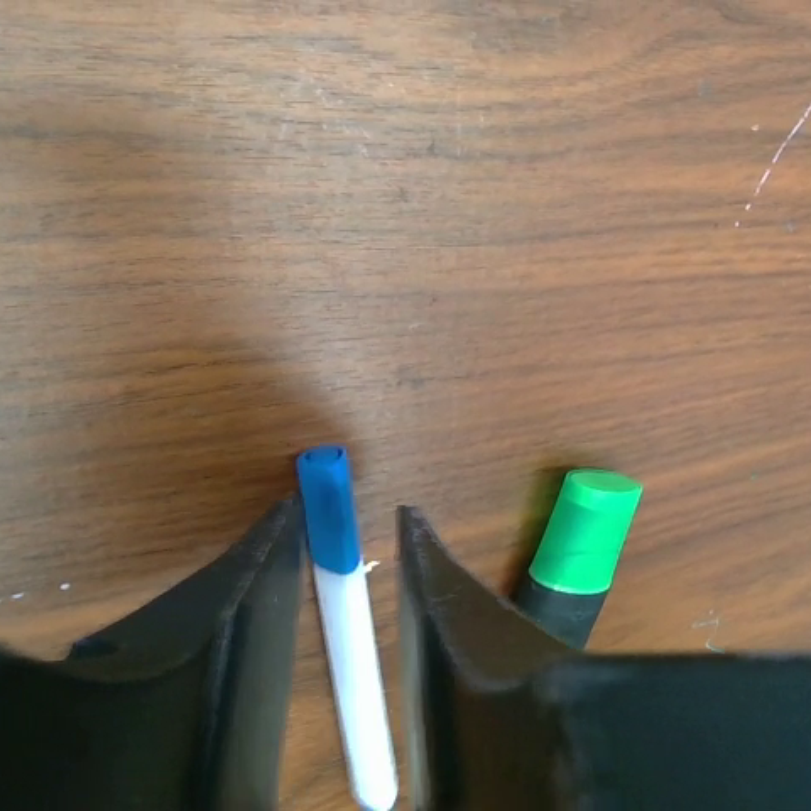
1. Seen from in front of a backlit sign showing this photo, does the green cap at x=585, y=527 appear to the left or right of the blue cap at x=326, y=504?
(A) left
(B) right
B
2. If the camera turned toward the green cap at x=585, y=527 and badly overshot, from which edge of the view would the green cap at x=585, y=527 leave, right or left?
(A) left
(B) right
A
